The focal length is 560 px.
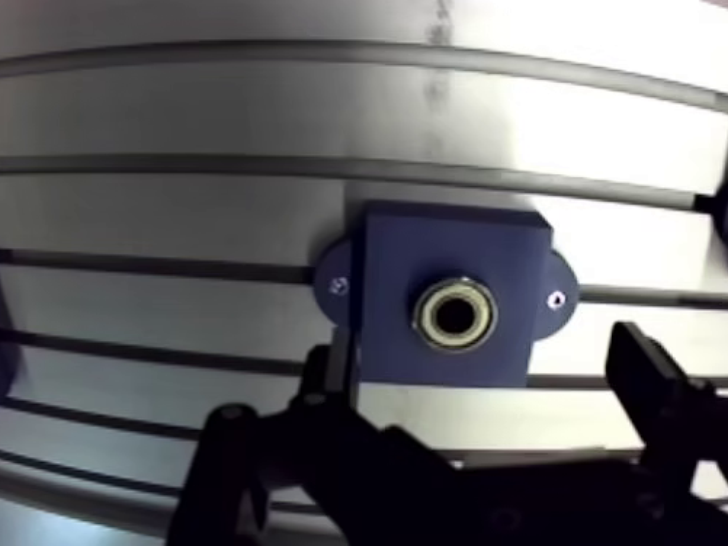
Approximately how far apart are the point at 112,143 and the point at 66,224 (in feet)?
0.17

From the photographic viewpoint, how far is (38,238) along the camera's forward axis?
25.2 cm

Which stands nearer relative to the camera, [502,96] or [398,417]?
[502,96]

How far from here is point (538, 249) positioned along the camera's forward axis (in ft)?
0.71

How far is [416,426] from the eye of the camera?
0.28m

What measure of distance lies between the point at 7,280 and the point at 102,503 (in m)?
0.16

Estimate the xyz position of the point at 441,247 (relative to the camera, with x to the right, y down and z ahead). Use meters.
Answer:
(0.030, -0.010, 0.217)

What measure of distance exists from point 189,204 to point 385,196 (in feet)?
0.29

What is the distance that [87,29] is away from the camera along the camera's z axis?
213 millimetres

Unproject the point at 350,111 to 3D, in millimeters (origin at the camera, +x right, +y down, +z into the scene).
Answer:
(-6, -66, 223)

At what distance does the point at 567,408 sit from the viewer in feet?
0.90

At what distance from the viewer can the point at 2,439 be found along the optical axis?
310 millimetres

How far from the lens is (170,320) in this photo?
265 millimetres

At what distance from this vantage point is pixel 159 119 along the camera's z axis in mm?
227

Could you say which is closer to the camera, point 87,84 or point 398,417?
point 87,84

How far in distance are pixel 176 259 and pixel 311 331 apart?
0.245 feet
